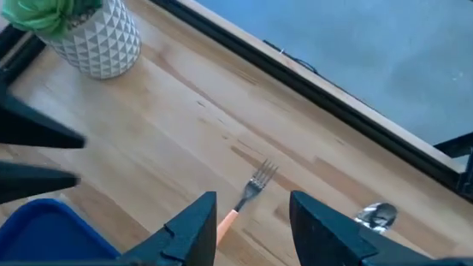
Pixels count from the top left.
Out of reach or not: with a 80 cm straight-line reach from the fingertips, is the fork at (262,176) out of reach? Return JSON.
=> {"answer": false}
Is the plant at (41,16) inside the sphere of radius 21 cm centered on the gripper fingertips? Return JSON.
=> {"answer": false}
